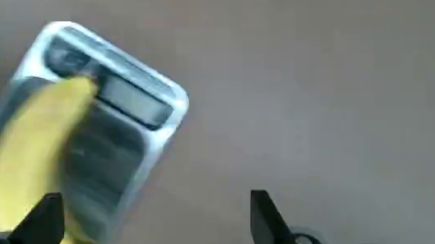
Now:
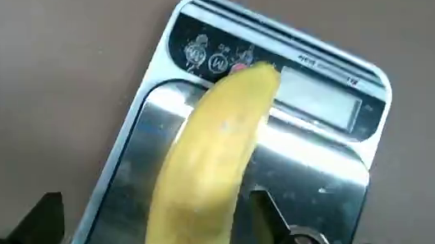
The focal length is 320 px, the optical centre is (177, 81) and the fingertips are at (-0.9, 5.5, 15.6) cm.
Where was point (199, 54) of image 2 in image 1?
[61, 61]
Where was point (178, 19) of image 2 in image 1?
[52, 37]
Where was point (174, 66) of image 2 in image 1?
[43, 66]
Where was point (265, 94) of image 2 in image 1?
[82, 95]
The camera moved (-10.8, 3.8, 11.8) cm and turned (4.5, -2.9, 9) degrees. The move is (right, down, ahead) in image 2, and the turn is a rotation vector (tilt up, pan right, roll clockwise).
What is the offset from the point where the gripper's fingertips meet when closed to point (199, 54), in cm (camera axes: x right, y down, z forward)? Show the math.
Match in image 1: (61, 61)
Lens distortion: small
With the camera's turn undone = (61, 61) rotated by (-4.5, 2.9, -9) degrees = (79, 103)
Parallax in x = 79 - 199 = -120 px
Pixels from centre = 79 - 177 = -98 px
Depth = (focal length × move right - pixels from centre × move ahead) / parallax = (320 × (-10.8) - (-98) × 11.8) / (-120) = (-3456 - (-1156.4)) / (-120) = -2299.6 / (-120) = 19.2 cm
Right of the camera = (x - centre x) × depth / focal length = (199 - 177) × 19.2 / 320 = 1.3 cm
Down from the camera = (y - centre y) × depth / focal length = (54 - 81) × 19.2 / 320 = -1.6 cm
Offset = (right, down, depth) - fingertips = (1.3, -1.6, 19.2) - (-0.9, 5.5, 15.6) = (2.2, -7.1, 3.6) cm
Between the fingers? no
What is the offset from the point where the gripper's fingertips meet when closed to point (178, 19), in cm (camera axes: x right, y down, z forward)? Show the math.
Match in image 1: (52, 37)
Lens distortion: small
With the camera's turn undone = (52, 37) rotated by (-4.5, 2.9, -9) degrees = (68, 81)
Parallax in x = 68 - 178 = -110 px
Pixels from centre = 68 - 177 = -109 px
Depth = (focal length × move right - pixels from centre × move ahead) / parallax = (320 × (-10.8) - (-109) × 11.8) / (-110) = (-3456 - (-1286.2)) / (-110) = -2169.8 / (-110) = 19.7 cm
Right of the camera = (x - centre x) × depth / focal length = (178 - 177) × 19.7 / 320 = 0.1 cm
Down from the camera = (y - centre y) × depth / focal length = (19 - 81) × 19.7 / 320 = -3.8 cm
Offset = (right, down, depth) - fingertips = (0.1, -3.8, 19.7) - (-0.9, 5.5, 15.6) = (1.0, -9.3, 4.1) cm
Between the fingers? no
